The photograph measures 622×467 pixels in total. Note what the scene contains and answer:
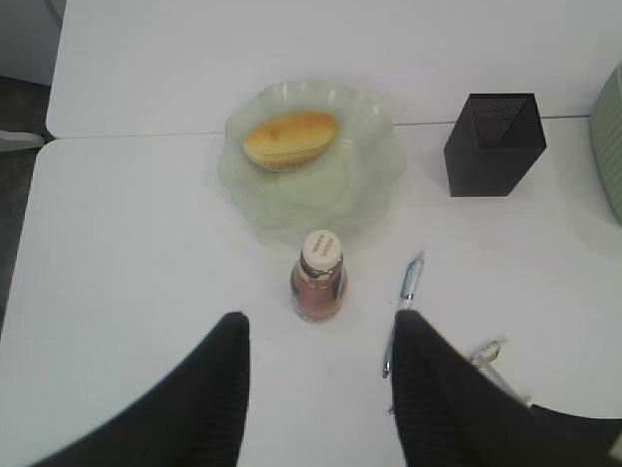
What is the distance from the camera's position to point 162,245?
0.576 metres

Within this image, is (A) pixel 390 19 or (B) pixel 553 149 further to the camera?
(A) pixel 390 19

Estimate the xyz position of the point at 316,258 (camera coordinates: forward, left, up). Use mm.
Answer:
(398, -5, -20)

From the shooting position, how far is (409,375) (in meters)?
0.102

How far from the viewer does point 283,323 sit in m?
0.541

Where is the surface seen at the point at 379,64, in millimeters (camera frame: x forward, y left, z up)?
(679, -96, 237)

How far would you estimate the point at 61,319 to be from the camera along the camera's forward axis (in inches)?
21.37

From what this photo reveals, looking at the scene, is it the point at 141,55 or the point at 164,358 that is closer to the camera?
the point at 164,358

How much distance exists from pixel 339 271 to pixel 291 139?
0.195 m

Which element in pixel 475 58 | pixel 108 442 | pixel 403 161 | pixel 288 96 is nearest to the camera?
pixel 108 442

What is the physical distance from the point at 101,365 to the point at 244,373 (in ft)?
1.551

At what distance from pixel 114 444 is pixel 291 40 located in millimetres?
696

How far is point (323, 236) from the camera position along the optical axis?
404 millimetres

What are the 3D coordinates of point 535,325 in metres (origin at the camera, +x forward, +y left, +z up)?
(0.542, -0.246, -0.100)

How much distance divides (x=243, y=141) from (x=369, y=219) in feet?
0.558

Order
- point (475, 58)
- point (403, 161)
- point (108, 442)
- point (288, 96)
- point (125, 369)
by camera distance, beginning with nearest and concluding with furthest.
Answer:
point (108, 442), point (125, 369), point (403, 161), point (288, 96), point (475, 58)

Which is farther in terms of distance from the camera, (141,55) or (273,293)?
(141,55)

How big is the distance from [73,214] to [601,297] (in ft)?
2.029

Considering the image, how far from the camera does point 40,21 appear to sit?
1.206 meters

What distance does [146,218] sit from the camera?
589 mm

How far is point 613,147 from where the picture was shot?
569mm

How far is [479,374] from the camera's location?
0.089 m

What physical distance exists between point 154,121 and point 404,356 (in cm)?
60.6
